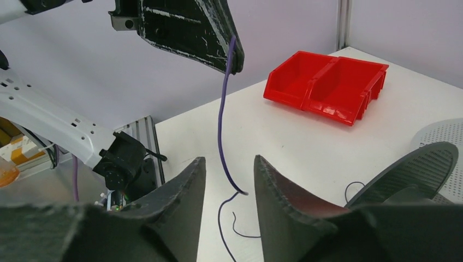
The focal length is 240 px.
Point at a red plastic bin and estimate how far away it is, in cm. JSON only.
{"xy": [325, 84], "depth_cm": 58.6}
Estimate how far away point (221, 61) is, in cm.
14.9
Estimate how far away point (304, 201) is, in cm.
7.8
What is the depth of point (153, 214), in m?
0.061
